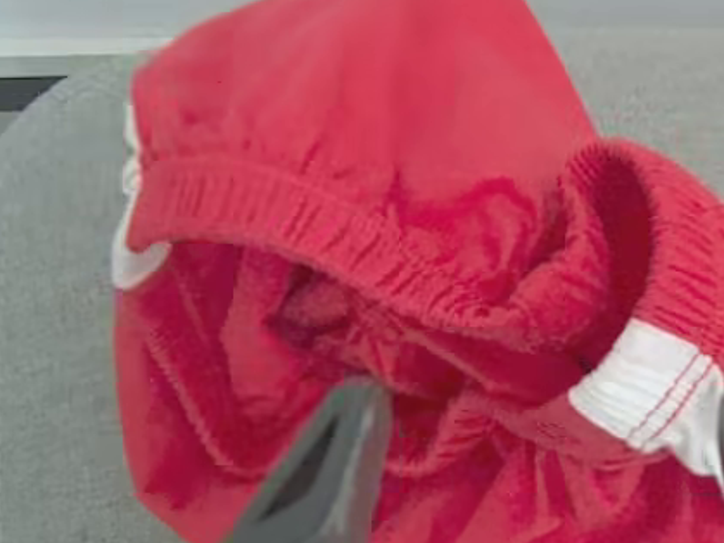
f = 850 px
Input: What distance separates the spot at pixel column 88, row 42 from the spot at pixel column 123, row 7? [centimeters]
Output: The actual distance between the spot at pixel column 88, row 42 and the spot at pixel column 123, row 7 is close to 4.1 centimeters.
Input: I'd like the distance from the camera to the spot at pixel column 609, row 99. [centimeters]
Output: The estimated depth of the spot at pixel column 609, row 99 from the camera is 27.5 centimeters.
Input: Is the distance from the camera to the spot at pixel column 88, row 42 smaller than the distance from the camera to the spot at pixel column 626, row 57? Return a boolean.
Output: False
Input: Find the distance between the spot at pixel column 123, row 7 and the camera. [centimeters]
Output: The camera sees the spot at pixel column 123, row 7 at a depth of 60.0 centimeters.
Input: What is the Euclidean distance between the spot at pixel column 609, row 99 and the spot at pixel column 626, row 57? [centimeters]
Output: The segment joining the spot at pixel column 609, row 99 and the spot at pixel column 626, row 57 has a length of 1.9 centimeters.
